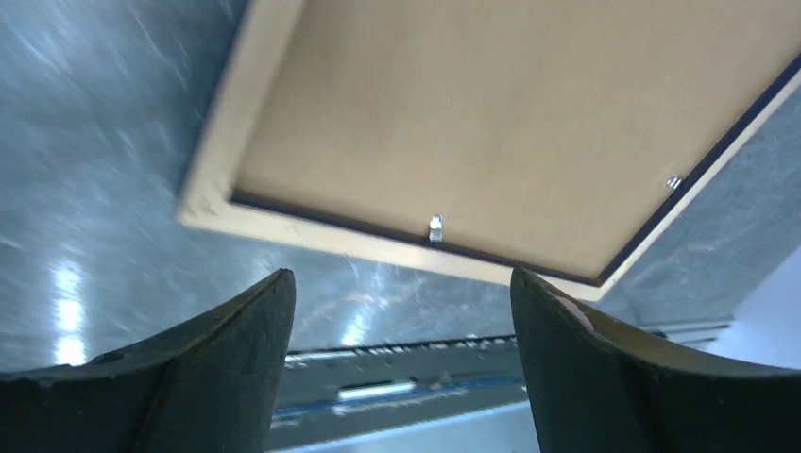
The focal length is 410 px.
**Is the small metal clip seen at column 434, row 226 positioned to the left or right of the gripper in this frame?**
right

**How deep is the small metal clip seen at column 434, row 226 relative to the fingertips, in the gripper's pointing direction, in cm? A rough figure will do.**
8

